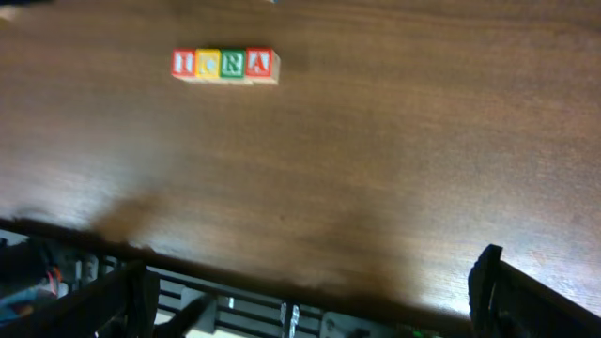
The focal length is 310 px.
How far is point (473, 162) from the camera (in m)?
0.32
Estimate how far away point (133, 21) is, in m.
0.40
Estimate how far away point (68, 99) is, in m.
0.42
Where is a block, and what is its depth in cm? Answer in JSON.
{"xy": [261, 57], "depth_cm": 33.0}
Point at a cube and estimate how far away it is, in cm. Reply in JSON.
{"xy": [208, 55], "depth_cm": 34.3}
